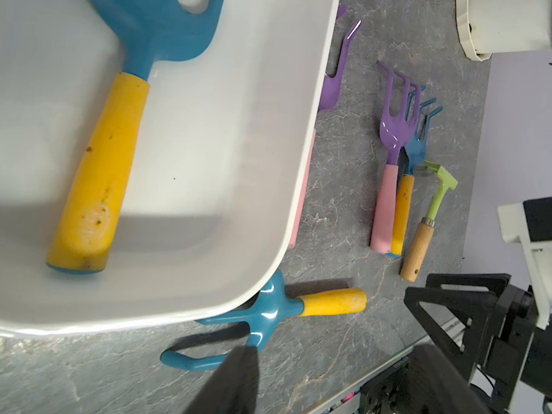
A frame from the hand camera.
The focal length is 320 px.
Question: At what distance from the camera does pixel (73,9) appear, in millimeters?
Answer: 178 millimeters

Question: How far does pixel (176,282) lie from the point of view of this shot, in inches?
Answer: 7.9 inches

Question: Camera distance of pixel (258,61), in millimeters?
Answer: 241 millimeters

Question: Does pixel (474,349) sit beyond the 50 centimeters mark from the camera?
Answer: no

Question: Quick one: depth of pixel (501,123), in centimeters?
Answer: 60.8 centimeters

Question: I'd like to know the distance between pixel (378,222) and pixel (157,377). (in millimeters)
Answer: 254 millimeters

